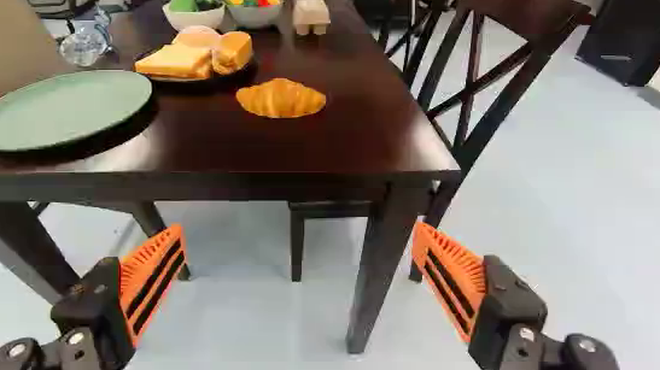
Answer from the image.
Next: overall length of the golden croissant at (281, 99). I need it in cm. A rough figure will do. Use a full sentence. The estimate for the length of the golden croissant at (281, 99) is 14 cm.
How do the dark table at (299, 151) and the round pale green plate at (64, 112) compare, which is closer to the camera? Use a full sentence. Comparing how far the dark table at (299, 151) and the round pale green plate at (64, 112) are from the camera, the nearer is the dark table.
Could a parallel gripper set to 10 cm close around the golden croissant at (281, 99)? Reply YES or NO. YES.
For the golden croissant at (281, 99) and the small carton at (311, 16), which is farther from the camera? Use a full sentence. Given the golden croissant at (281, 99) and the small carton at (311, 16), the farther one from the lens is the small carton.
